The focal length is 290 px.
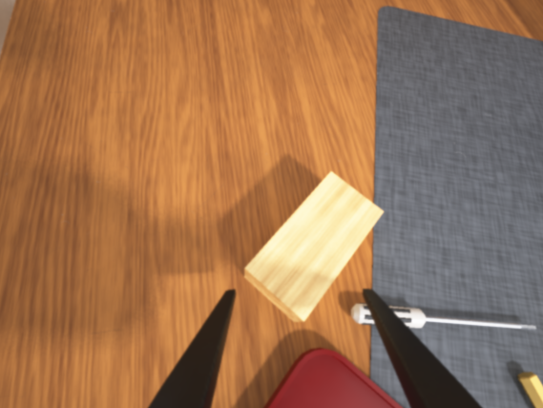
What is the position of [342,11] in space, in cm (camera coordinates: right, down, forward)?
(7.0, -19.0, 28.0)

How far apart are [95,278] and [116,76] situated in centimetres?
15.1

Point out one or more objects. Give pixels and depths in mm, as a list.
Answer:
- screwdriver (419, 318): 163 mm
- block (312, 247): 153 mm

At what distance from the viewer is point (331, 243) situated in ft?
0.510

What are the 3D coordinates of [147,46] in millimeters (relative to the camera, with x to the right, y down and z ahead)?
(-102, -129, 238)

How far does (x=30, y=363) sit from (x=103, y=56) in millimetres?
211

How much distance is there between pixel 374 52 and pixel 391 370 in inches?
10.10

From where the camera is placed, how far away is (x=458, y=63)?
0.266 m

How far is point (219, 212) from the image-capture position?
0.618 feet

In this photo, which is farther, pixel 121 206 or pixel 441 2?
pixel 441 2

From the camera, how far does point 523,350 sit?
0.563ft

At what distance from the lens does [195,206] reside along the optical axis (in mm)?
188

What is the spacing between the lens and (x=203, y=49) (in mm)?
242

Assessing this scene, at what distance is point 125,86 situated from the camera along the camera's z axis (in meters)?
0.220

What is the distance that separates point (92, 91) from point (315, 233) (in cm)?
19.4

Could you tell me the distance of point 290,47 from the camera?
254mm

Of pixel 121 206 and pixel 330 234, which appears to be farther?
pixel 121 206

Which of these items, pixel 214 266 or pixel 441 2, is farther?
pixel 441 2
